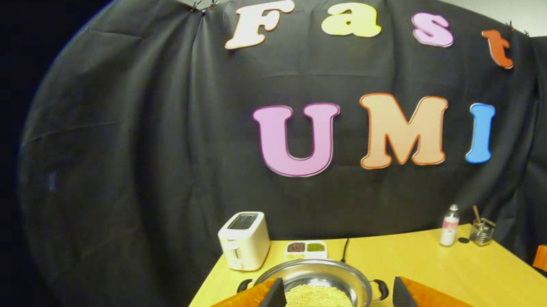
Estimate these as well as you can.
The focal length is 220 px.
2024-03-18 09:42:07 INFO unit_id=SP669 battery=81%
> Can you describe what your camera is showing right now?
A yellow table with a white toaster, a metal pot, a small bottle and a few other items stands in front of a black cloth decorated with large colorful letters.
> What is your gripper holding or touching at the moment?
Your question has a simple answer: I don't appear to be holding anything.
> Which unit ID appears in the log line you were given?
SP669
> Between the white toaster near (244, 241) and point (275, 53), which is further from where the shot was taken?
point (275, 53)
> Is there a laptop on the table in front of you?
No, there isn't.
